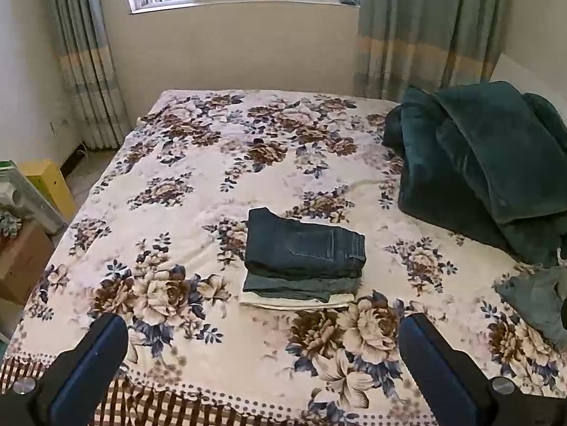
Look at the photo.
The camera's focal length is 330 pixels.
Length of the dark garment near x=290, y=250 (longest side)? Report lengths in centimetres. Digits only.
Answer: 31.5
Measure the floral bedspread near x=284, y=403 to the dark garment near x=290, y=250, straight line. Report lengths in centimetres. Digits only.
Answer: 39.3
